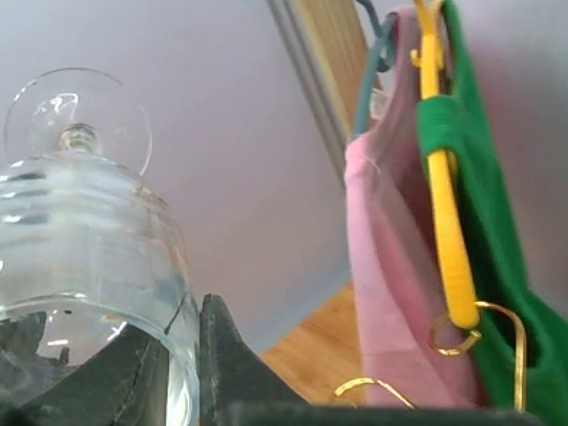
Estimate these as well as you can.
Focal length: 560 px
Who's farther from the camera here, pixel (x=161, y=214) or pixel (x=395, y=220)?
Pixel (x=395, y=220).
What is the distance between the camera and pixel (x=138, y=418)?
Depth: 68 mm.
What's the 3D distance pixel (x=395, y=220) to pixel (x=161, y=214)?
The distance is about 271 mm.
How far into the scene is pixel (x=427, y=318), counting from the camera?
About 416 mm from the camera.
